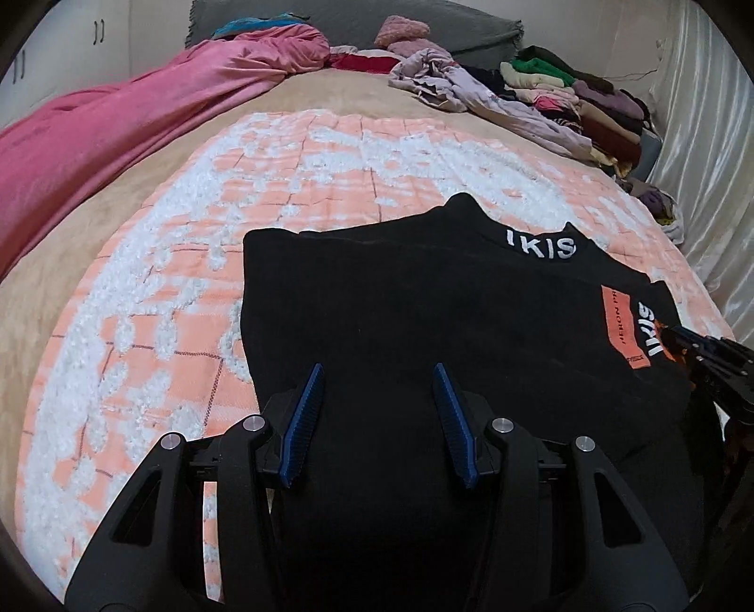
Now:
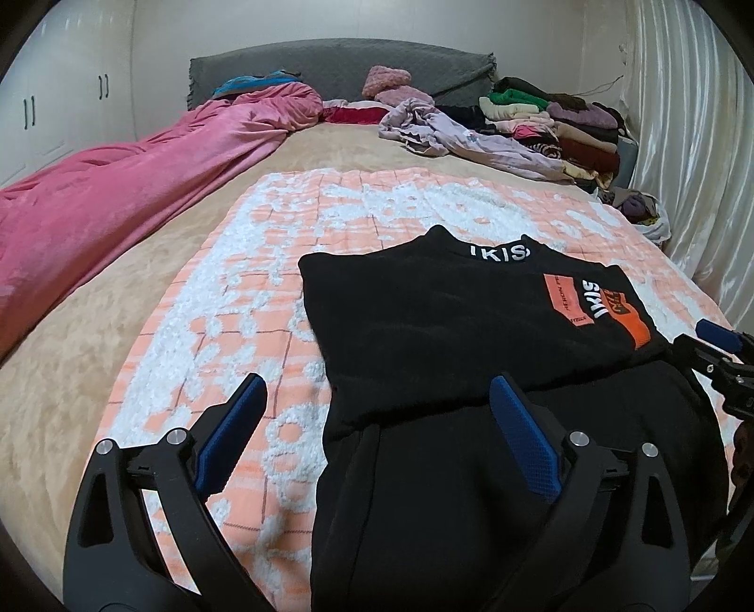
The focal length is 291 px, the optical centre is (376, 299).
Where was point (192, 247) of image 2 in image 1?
[135, 204]
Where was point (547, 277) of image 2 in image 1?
[604, 290]
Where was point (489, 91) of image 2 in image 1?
[512, 57]
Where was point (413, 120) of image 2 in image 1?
[428, 72]
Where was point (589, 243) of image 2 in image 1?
[627, 242]
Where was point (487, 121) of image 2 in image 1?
[506, 87]
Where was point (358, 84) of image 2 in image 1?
[372, 34]
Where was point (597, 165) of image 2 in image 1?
[618, 152]
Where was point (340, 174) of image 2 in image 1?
[337, 117]
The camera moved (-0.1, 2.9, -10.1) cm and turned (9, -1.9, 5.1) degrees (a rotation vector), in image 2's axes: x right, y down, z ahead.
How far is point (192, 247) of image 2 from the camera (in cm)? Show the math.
Match in image 1: (135, 204)
Lens distortion: too large to triangulate
Depth ≈ 32.9 cm
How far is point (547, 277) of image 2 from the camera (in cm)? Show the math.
Match in image 1: (604, 290)
Lens distortion: too large to triangulate
Depth ≈ 27.2 cm
